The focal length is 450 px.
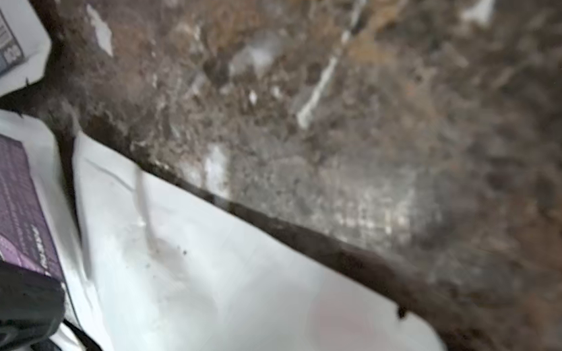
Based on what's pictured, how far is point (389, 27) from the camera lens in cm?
7.2

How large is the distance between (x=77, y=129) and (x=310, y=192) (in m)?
0.090

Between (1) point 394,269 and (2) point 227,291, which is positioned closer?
(1) point 394,269

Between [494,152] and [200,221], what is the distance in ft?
0.220

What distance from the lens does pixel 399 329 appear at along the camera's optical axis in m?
0.082

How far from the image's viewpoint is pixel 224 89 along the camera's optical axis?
0.319 feet

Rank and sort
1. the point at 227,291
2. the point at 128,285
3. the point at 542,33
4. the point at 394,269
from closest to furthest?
1. the point at 542,33
2. the point at 394,269
3. the point at 227,291
4. the point at 128,285

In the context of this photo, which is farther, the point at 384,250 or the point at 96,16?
the point at 96,16

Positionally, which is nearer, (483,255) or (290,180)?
(483,255)

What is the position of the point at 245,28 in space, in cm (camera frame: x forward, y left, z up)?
(8.9, 0.7, 2.6)

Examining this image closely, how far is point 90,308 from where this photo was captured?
15.7 cm

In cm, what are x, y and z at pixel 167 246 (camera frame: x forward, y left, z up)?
(11.6, 3.0, -1.8)

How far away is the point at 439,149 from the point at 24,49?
0.397ft

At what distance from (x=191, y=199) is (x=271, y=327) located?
36 millimetres

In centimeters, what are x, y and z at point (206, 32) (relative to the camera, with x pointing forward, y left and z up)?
(9.6, 1.5, 2.7)

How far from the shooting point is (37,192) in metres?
0.139

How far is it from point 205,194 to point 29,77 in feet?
0.232

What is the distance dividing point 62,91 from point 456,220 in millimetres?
122

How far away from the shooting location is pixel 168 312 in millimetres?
117

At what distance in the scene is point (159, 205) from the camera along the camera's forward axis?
0.117m

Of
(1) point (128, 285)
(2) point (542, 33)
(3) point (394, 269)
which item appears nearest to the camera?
(2) point (542, 33)

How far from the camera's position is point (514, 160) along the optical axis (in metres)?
0.065

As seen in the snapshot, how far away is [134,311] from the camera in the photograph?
125mm
